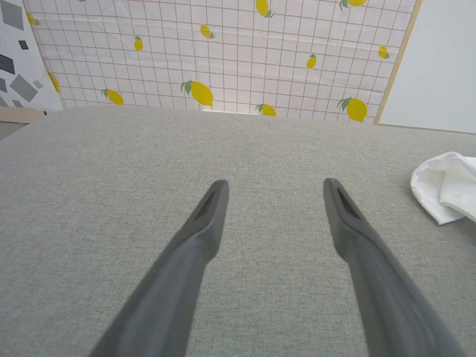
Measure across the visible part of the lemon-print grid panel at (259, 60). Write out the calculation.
Physical size ~ 127.0 cm
Edges: (43, 60), (397, 60)
Size in the image = 397 - 43 = 354 px
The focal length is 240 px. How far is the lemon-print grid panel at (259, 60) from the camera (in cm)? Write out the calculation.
Distance = focal length * physical size / size in the image = 240 * 127.0 / 354 = 86.1 cm
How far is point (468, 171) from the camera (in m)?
0.24
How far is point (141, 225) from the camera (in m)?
0.21
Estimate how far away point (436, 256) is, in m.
0.20
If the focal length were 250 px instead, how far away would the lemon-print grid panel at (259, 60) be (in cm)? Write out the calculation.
Distance = focal length * physical size / size in the image = 250 * 127.0 / 354 = 89.7 cm
